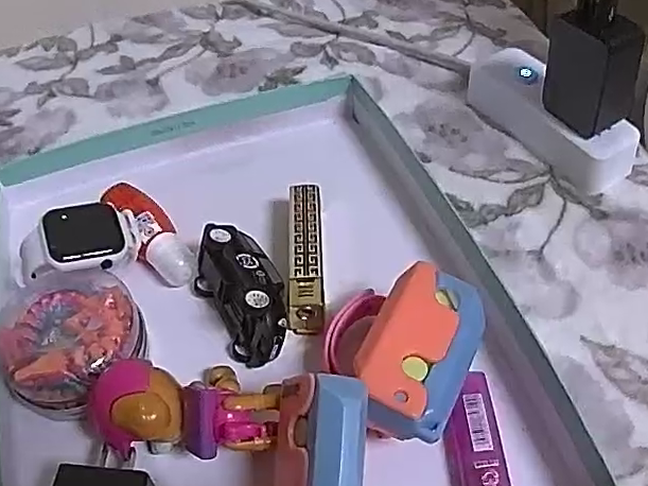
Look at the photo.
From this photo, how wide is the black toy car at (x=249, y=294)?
~3.3 cm

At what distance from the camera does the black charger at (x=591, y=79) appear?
~29.4 cm

